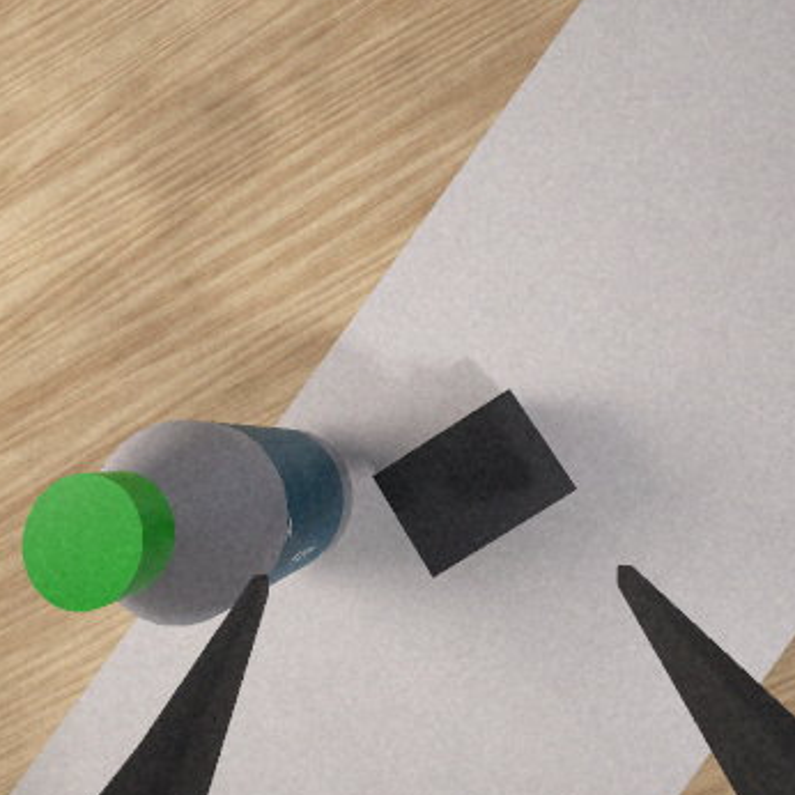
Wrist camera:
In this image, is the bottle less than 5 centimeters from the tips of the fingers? No.
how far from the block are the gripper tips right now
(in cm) 6.1 centimeters.
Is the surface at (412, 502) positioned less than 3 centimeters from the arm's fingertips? No.
